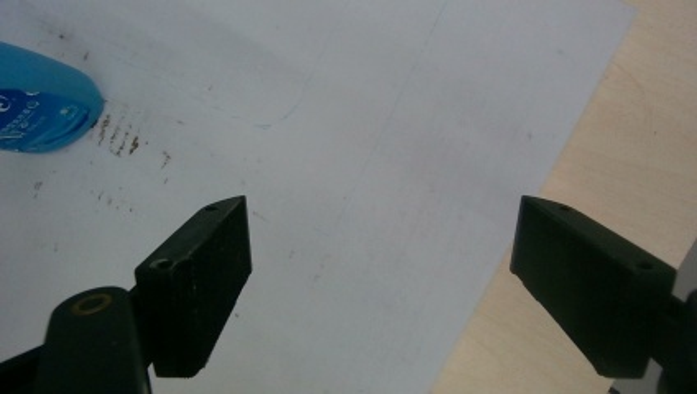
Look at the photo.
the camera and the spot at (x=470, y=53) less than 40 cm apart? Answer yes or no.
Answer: yes
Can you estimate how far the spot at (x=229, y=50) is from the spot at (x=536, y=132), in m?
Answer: 0.251
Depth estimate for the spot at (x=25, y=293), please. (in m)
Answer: 0.322
